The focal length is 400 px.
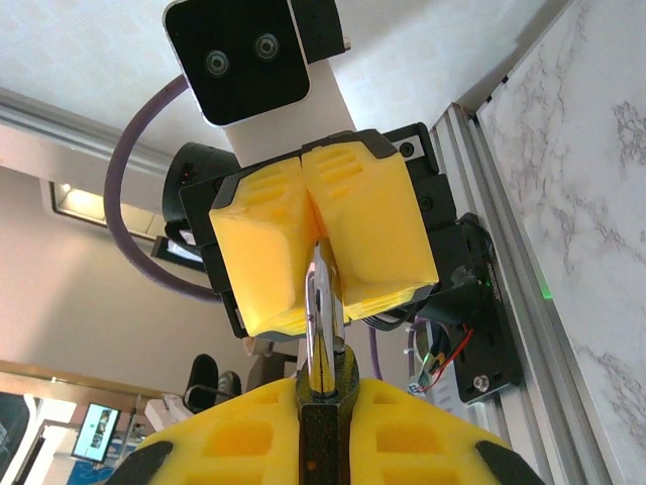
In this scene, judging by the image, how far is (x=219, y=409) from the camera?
7.4 cm

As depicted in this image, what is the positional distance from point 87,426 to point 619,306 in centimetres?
330.9

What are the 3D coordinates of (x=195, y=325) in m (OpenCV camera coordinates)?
(-0.973, 0.610, 3.028)

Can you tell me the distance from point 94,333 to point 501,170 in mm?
3072

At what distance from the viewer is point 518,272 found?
14.61 inches

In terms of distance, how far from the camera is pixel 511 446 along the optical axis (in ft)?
1.03

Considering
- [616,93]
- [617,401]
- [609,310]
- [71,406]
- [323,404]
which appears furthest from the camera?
[71,406]

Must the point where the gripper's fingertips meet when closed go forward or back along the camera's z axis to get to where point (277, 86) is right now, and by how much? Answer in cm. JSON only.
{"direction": "forward", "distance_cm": 4.9}

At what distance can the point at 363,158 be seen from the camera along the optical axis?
105 mm

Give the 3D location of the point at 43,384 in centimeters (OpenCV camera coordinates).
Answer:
(-196.5, 97.6, 277.2)

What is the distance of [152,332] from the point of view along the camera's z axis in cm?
292.3

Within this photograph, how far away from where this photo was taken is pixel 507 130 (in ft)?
1.45

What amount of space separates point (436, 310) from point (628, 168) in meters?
0.19

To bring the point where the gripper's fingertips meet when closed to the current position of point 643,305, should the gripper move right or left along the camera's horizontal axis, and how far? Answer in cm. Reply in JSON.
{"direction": "right", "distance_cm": 20.7}

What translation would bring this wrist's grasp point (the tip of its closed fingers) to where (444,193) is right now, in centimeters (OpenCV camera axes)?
(4.7, -5.6, 6.1)

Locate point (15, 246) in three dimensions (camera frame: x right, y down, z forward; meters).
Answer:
(-2.203, 0.001, 2.821)

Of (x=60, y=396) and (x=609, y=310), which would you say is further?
(x=60, y=396)

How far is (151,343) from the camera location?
114.22 inches

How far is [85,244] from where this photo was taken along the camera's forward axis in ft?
9.77

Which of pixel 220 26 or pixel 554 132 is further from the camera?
pixel 554 132

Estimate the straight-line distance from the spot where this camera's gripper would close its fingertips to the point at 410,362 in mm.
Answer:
393

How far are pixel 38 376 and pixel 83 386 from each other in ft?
0.96

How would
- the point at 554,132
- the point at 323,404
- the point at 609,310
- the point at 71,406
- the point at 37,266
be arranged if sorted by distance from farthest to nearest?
the point at 71,406 > the point at 37,266 > the point at 554,132 > the point at 609,310 > the point at 323,404

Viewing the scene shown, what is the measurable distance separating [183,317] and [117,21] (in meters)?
2.76

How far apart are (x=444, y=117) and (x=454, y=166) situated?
107 millimetres

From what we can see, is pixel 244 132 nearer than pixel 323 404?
No

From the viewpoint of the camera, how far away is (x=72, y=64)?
56.0cm
